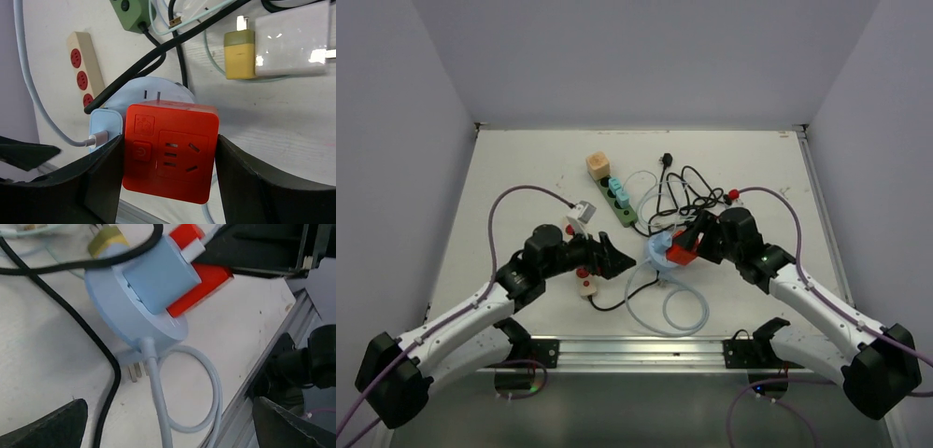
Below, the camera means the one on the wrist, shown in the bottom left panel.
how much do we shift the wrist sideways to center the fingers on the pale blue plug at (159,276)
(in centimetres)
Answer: Left by 1.0 centimetres.
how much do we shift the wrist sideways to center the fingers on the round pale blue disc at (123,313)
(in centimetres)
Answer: Left by 3.6 centimetres.
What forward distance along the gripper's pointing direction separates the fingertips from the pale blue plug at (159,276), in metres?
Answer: 0.101 metres.
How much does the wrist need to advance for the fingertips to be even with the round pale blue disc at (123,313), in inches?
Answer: 3.1 inches.
